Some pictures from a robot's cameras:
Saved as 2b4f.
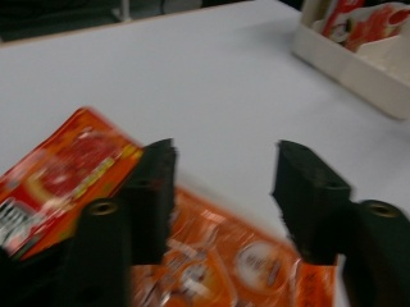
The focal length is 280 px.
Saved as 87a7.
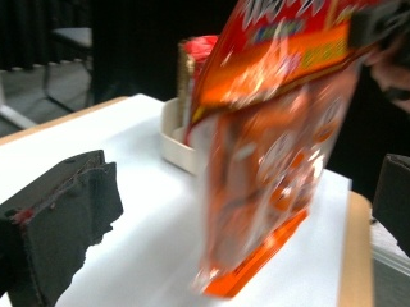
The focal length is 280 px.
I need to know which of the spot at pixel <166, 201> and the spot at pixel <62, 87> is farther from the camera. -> spot at pixel <62, 87>
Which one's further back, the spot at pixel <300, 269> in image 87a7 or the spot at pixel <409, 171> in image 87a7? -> spot at pixel <300, 269> in image 87a7
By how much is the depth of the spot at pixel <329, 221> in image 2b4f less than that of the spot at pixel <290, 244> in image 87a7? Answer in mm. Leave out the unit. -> 289
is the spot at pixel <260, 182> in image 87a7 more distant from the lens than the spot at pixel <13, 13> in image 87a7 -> nope
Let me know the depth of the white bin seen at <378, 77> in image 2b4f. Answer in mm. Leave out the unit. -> 377
